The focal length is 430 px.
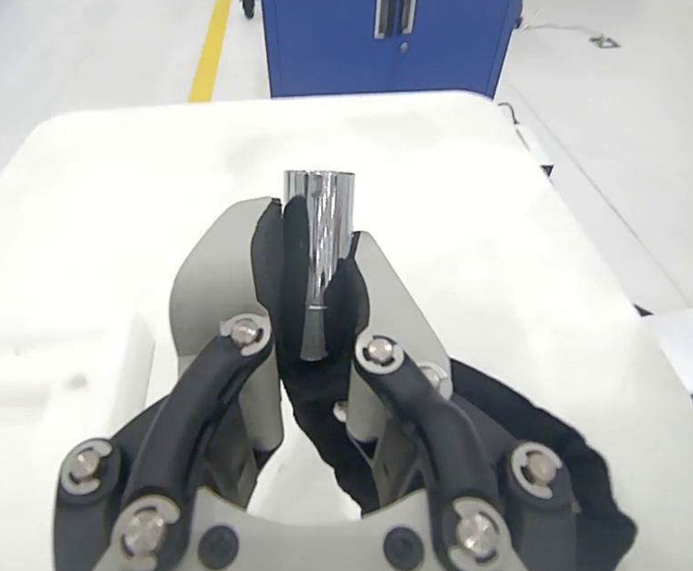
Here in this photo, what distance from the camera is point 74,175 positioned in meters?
0.444

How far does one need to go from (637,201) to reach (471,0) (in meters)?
0.915

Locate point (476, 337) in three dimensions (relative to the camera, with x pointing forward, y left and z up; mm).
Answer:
(331, -96, -38)

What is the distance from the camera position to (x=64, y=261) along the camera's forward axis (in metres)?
0.365

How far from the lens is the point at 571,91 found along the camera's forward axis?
1890 millimetres

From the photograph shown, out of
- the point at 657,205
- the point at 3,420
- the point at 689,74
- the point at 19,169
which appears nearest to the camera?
the point at 3,420

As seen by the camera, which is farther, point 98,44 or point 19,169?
point 98,44

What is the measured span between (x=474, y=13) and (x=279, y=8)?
47.1 centimetres

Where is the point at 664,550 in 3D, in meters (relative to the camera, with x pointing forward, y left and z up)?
(0.248, -0.175, -0.146)

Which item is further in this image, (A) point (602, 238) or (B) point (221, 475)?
(A) point (602, 238)

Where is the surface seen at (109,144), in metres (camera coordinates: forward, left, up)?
(0.480, 0.282, 0.166)

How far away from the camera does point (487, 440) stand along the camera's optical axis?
0.083m

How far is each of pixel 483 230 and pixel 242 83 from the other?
1.733 metres

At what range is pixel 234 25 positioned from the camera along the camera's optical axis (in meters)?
2.220

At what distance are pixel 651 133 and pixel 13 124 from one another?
2594 millimetres

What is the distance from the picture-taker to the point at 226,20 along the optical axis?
7.450 feet

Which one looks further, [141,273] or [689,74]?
[689,74]

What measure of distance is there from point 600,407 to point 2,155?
1.940 meters

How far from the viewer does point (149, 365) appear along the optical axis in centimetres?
30.4

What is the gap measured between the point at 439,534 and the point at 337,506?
0.216 m

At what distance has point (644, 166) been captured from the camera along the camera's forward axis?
156.9 centimetres

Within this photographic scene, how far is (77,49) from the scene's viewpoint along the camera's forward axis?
6.699 ft

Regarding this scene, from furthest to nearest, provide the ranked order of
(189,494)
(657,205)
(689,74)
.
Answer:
1. (689,74)
2. (657,205)
3. (189,494)
